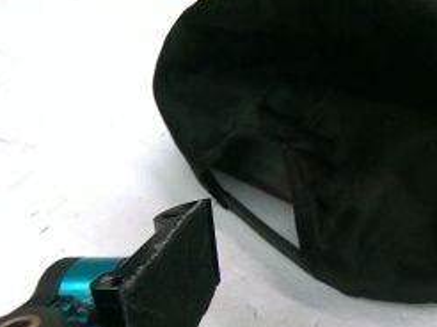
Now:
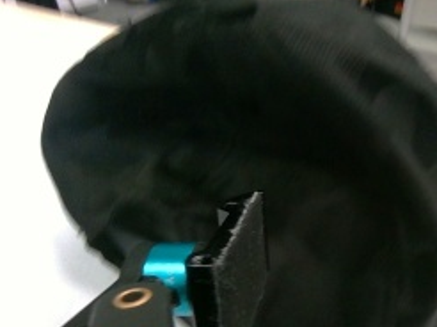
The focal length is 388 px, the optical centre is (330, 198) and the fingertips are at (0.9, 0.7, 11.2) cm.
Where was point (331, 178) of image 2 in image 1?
[425, 118]
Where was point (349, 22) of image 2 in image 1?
out of view
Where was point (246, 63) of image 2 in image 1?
[356, 4]
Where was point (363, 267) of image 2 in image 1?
out of view
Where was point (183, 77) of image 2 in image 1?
[292, 19]
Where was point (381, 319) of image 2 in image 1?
out of view
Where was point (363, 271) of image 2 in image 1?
out of view
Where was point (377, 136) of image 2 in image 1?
out of view
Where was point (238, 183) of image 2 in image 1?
[332, 123]
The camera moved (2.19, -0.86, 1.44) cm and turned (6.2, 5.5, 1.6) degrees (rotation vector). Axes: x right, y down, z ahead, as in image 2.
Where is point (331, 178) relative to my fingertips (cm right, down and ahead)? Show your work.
Same point in image 1: (425, 118)
Lens distortion: small
With the camera's turn undone = (425, 118) rotated by (-6.2, -5.5, -1.6) degrees = (383, 160)
Shift in x = 383 - 331 = 52 px
Pixels from centre = 383 - 330 = 53 px
Depth = (focal length * move right - pixels from centre * move ahead) / shift = (388 * 2.19 - 53 * 1.44) / 52 = (849.72 - 76.32) / 52 = 773.4 / 52 = 14.9 cm
Right of the camera = (x - centre x) * depth / focal length = (331 - 330) * 14.9 / 388 = 0.0 cm
Down from the camera = (y - centre y) * depth / focal length = (178 - 198) * 14.9 / 388 = -0.8 cm
Offset = (right, down, depth) - fingertips = (0.0, -0.8, 14.9) - (0.9, 0.7, 11.2) = (-0.9, -1.5, 3.7) cm
Between the fingers? no
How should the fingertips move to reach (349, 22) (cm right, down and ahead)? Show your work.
Same point in image 1: out of view, so can't triangulate
Depth ~ 13.4 cm
Right of the camera = (x - centre x) * depth / focal length = (349 - 330) * 13.4 / 388 = 0.7 cm
Down from the camera = (y - centre y) * depth / focal length = (22 - 198) * 13.4 / 388 = -6.1 cm
Offset = (right, down, depth) - fingertips = (0.7, -6.1, 13.4) - (0.9, 0.7, 11.2) = (-0.2, -6.8, 2.2) cm
Between the fingers? no
